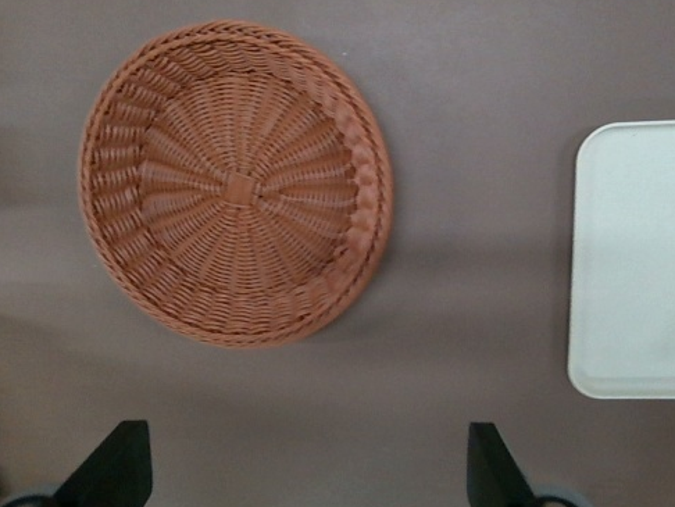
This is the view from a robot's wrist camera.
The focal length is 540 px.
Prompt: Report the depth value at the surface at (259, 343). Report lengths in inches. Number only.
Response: 20.3

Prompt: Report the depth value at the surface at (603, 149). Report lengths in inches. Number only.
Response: 18.8

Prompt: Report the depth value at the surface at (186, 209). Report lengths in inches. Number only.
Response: 21.2

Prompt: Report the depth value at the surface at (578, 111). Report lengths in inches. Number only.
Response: 18.8

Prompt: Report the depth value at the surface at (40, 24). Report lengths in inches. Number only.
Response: 21.0

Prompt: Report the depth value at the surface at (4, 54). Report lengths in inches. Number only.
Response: 21.5

